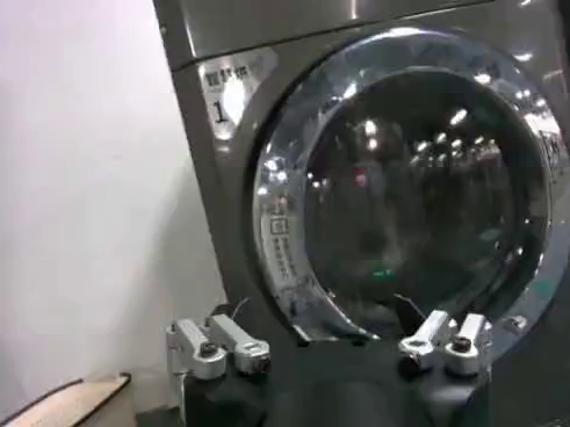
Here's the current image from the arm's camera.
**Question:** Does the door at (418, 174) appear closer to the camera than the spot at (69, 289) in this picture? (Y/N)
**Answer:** Y.

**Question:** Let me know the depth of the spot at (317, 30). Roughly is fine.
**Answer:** 566 millimeters from the camera.

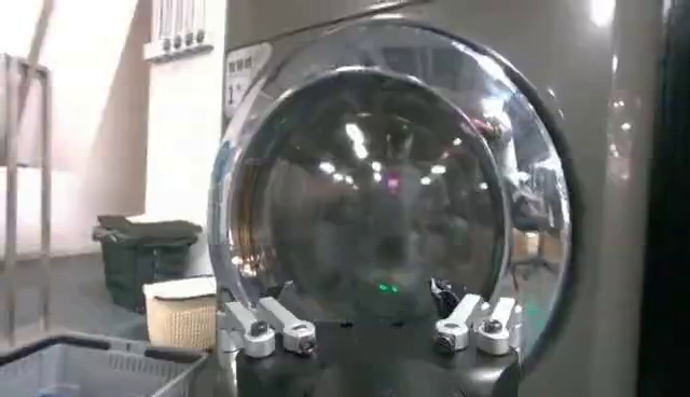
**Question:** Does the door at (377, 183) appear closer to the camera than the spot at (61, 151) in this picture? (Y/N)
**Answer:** Y.

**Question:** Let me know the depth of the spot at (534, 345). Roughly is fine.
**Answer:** 418 millimeters from the camera.

